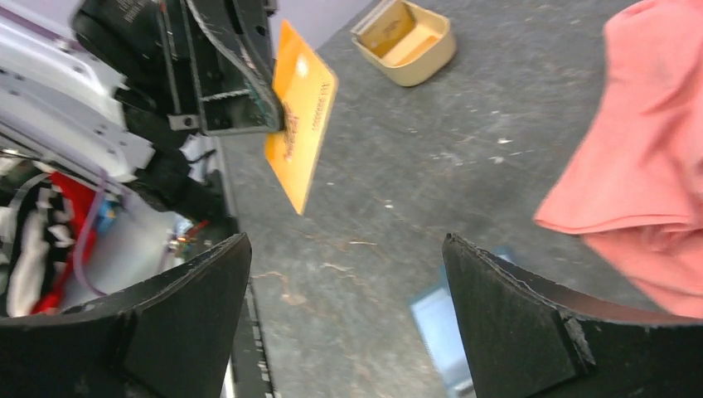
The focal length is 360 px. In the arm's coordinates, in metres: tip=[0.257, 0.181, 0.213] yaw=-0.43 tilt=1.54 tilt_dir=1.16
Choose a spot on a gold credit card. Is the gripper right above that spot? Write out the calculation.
Gold credit card: pixel (303, 78)
Where the gripper would land: (469, 352)
Offset right in the image ≈ -0.002 m
Offset up in the image ≈ 0.067 m
Image right, in the arm's axes = (cos(yaw), sin(yaw)) = (cos(-0.43), sin(-0.43)) = (0.909, -0.417)
Image up, in the arm's axes = (-sin(yaw), cos(yaw)) = (0.417, 0.909)
Move = offset right · image right + offset up · image up = -0.002 · (0.909, -0.417) + 0.067 · (0.417, 0.909) = (0.026, 0.062) m
Goal = tip + move = (0.257, 0.181) + (0.026, 0.062) = (0.283, 0.243) m
Distance to move = √(0.026² + 0.062²) = 0.067 m
Lined up (within 0.02 m)? 0.067 ≥ 0.02, so no
